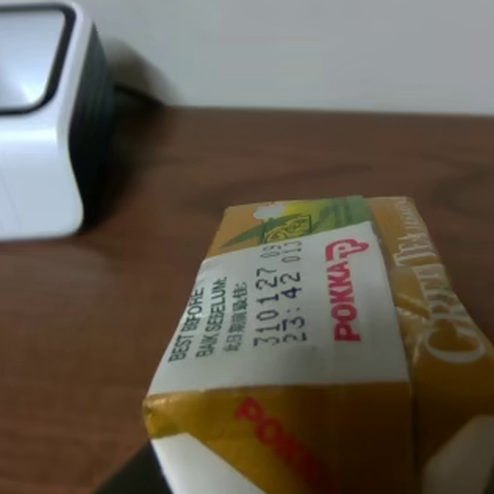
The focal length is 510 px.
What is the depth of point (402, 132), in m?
0.35
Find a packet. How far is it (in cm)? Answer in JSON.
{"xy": [333, 383], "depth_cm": 5.9}
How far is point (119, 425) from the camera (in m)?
0.20
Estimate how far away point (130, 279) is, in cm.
25.3
